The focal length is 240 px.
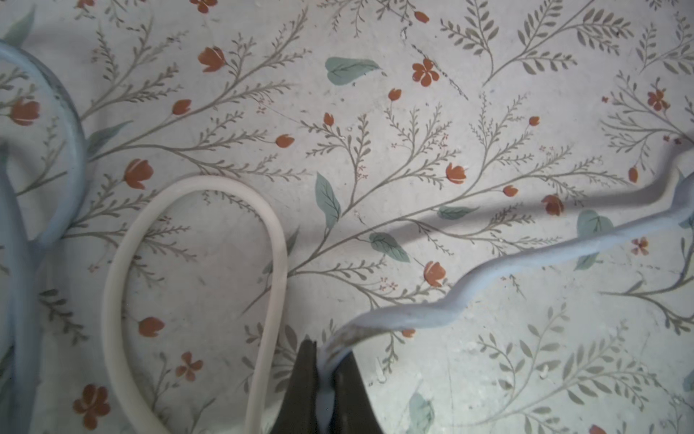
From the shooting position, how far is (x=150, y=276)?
118 mm

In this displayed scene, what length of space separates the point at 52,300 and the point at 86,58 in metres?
0.124

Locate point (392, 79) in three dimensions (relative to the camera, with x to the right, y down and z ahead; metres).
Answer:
(0.035, -0.072, 0.138)

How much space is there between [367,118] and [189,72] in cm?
10.2

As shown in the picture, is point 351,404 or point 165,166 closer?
point 351,404

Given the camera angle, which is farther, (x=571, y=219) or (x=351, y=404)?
(x=571, y=219)

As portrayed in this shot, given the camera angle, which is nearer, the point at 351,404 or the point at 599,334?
the point at 351,404

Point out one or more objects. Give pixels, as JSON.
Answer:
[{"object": "pale cord", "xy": [412, 315]}]

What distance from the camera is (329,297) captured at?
0.385ft

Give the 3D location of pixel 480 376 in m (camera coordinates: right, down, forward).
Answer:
(0.069, 0.068, 0.110)

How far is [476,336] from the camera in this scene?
111 mm

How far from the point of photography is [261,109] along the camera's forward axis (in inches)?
5.25

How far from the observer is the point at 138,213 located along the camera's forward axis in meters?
0.123

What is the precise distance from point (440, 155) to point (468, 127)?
0.023m

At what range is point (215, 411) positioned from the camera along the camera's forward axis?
0.108 metres

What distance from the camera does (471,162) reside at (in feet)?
0.427

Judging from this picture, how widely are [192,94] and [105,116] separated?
48 mm

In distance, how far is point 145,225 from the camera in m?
0.122
